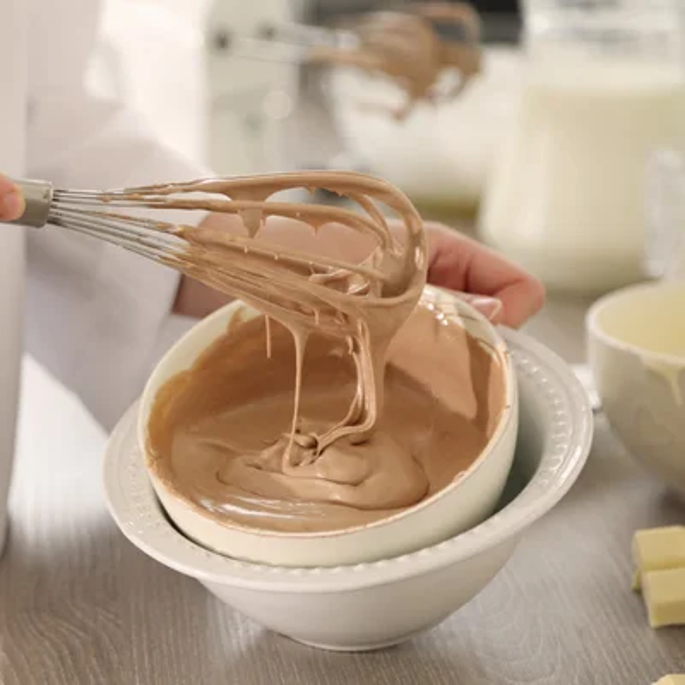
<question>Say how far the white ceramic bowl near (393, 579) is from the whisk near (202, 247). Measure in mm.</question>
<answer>Estimated: 152 mm.</answer>
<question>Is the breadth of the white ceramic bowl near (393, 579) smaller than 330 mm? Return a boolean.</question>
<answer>True</answer>
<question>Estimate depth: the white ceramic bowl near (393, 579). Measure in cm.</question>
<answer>The camera is 60 cm from the white ceramic bowl near (393, 579).</answer>
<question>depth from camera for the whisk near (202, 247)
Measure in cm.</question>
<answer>Approximately 66 cm.</answer>
